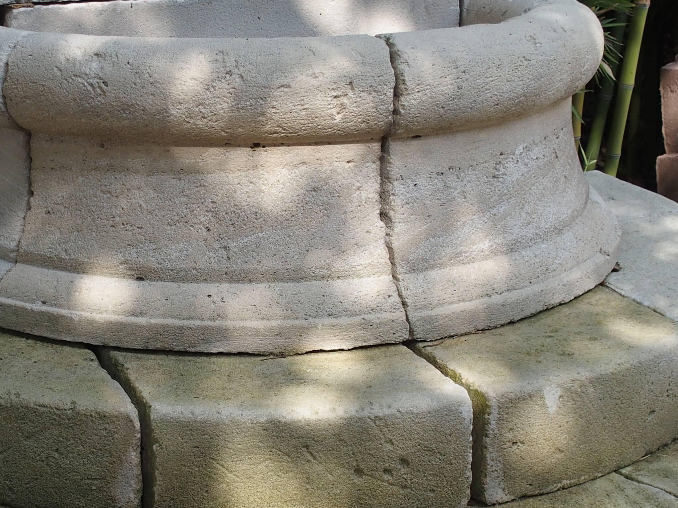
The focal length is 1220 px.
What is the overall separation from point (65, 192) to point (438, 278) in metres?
0.80

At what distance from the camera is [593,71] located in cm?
287

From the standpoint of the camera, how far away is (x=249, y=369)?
2.37m

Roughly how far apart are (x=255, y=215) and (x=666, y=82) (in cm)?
261

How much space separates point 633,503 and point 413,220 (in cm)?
71

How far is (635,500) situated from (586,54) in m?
1.00

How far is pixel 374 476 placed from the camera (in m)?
2.25

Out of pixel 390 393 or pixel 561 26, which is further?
pixel 561 26

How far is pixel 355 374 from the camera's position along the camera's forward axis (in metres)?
2.36

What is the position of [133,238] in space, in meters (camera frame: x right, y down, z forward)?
(-0.42, -0.03, 2.47)

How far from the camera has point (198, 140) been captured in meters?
2.40

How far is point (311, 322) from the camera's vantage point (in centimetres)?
244

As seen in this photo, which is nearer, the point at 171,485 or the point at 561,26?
the point at 171,485

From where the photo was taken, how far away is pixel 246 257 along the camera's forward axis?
2457 mm

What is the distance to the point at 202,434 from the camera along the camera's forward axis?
2.18 m

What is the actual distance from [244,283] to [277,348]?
15 centimetres

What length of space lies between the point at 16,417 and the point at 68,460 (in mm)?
129

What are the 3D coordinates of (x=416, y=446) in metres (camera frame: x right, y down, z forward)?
(0.14, 0.35, 2.24)

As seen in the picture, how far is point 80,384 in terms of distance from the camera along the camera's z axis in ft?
7.48

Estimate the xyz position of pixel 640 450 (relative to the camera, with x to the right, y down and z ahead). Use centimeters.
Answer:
(62, 41, 255)
